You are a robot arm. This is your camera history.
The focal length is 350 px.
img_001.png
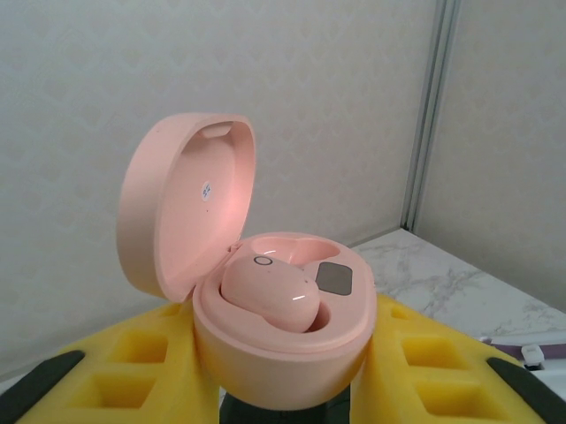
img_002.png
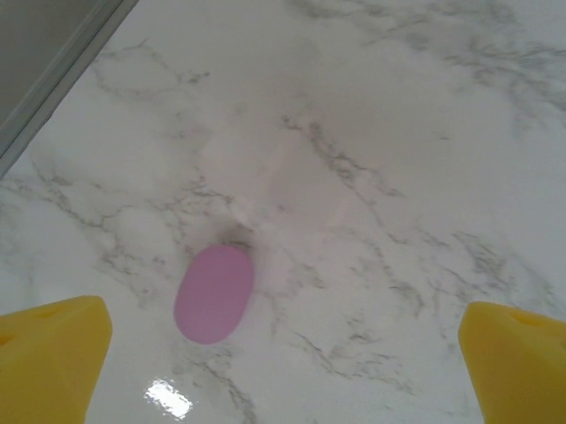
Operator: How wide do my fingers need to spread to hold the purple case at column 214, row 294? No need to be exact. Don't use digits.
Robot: four centimetres
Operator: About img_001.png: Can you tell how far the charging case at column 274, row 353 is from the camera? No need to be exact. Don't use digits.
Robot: six centimetres
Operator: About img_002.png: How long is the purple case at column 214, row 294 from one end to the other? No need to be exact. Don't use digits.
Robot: six centimetres
